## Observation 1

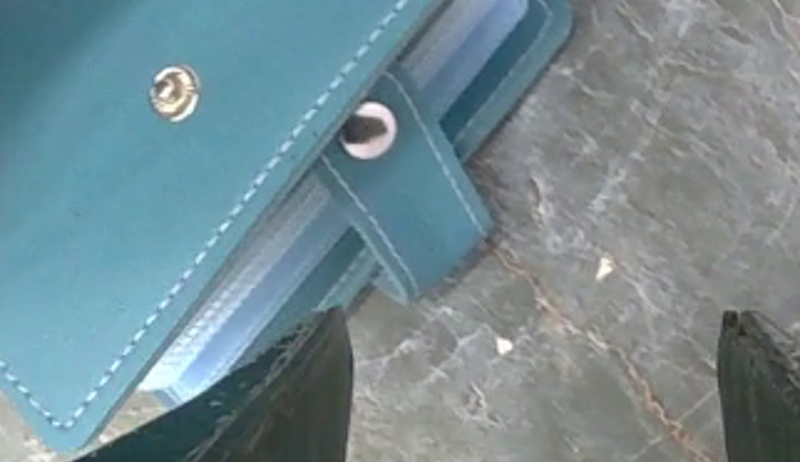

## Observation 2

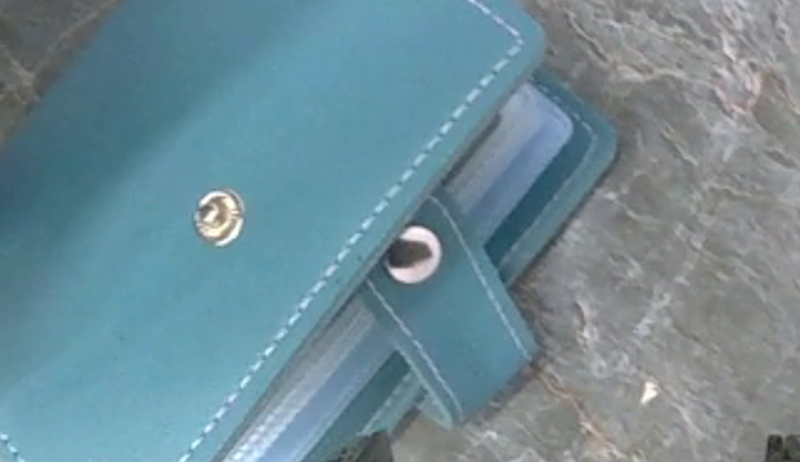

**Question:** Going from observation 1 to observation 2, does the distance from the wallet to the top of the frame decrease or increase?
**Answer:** Increase.

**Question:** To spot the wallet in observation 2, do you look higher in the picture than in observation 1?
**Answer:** No.

